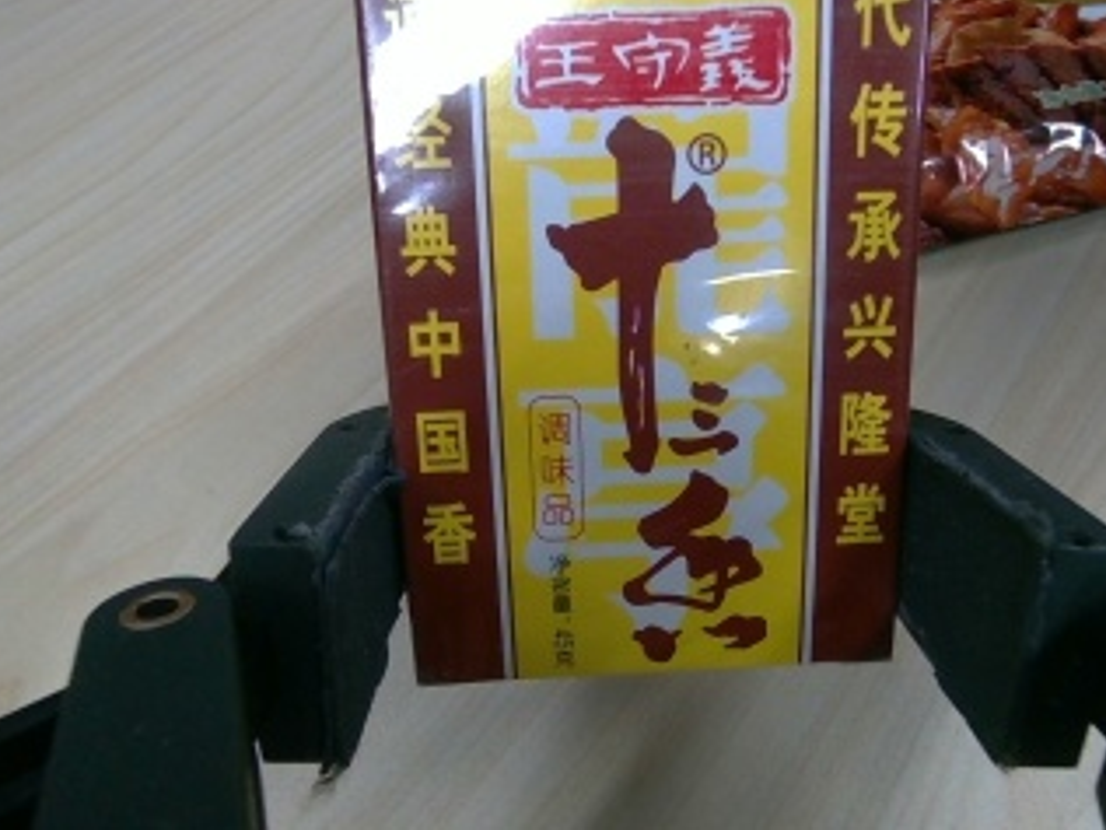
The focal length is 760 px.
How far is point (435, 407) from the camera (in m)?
0.082
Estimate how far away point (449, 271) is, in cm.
7.9
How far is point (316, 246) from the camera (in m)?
0.218
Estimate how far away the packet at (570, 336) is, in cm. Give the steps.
True size ≈ 5.5 cm
Opposite edges: (386, 336), (908, 336)
Size in the image = 908 - 386 = 522 px
Depth = focal length * true size / size in the image = 760 * 5.5 / 522 = 8.0 cm
